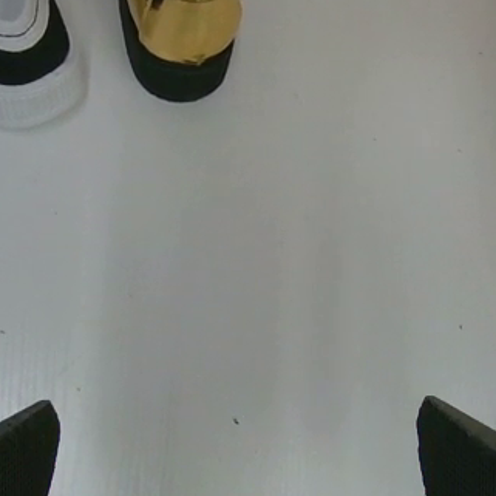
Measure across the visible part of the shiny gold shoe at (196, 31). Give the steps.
Real span ≈ 7.6 cm
Edge pixels: (124, 31), (237, 31)
Span in pixels = 237 − 124 = 113 px
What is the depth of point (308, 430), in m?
0.419
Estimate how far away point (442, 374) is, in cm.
44.5
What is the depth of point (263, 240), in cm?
42.7
